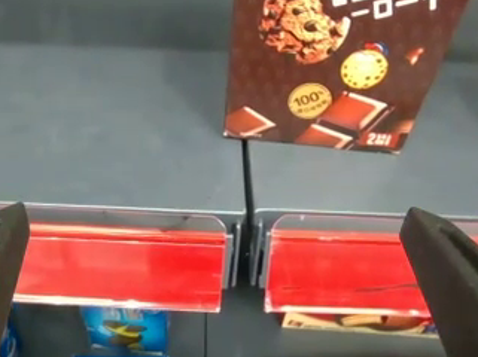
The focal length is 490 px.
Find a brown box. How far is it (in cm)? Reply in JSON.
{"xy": [343, 30], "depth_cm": 19.8}
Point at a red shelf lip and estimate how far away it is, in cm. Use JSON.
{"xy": [94, 265], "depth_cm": 22.4}
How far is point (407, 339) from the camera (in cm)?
61.8
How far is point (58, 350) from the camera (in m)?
0.614
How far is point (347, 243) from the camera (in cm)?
21.1
